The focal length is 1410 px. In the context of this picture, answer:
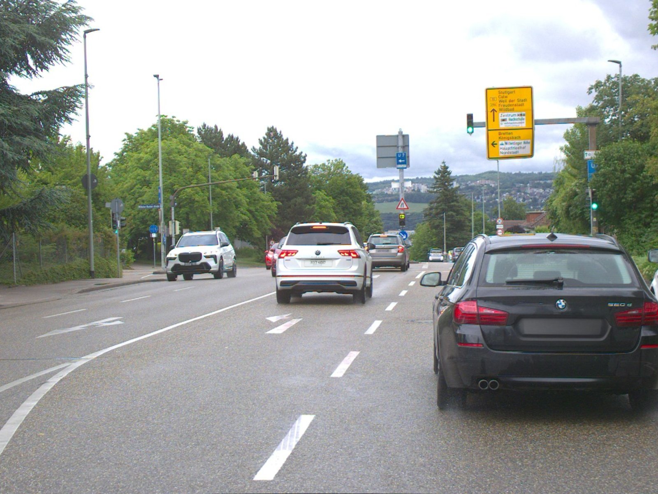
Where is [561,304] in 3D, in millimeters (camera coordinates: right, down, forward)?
(1683, 410, 10248)

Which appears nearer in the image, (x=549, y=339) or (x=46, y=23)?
(x=549, y=339)

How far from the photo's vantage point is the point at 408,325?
73.4ft

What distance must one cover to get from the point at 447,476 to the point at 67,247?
41633mm

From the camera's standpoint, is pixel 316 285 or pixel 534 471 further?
pixel 316 285

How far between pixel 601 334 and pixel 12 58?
111ft

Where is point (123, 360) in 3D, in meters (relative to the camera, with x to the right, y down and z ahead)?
(-2.45, 1.33, 16.72)

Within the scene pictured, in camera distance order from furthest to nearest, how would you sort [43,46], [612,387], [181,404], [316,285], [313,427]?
[43,46] > [316,285] > [181,404] > [313,427] > [612,387]

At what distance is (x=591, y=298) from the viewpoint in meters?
10.2

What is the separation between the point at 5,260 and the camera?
157 feet

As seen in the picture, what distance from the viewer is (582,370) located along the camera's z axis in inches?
400

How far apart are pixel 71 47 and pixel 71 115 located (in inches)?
128

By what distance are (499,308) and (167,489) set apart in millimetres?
3140

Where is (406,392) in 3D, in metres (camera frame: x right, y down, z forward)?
(0.73, 1.35, 13.20)

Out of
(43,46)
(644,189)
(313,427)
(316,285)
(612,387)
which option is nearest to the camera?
(612,387)

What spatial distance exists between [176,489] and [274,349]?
9.56m

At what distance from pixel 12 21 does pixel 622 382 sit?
111 feet

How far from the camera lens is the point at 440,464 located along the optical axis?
30.1 feet

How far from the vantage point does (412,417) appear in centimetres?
1139

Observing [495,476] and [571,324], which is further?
[571,324]

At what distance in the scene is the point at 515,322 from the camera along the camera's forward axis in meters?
10.3

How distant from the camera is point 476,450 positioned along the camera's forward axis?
32.2ft

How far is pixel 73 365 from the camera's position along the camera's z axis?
16.0 metres
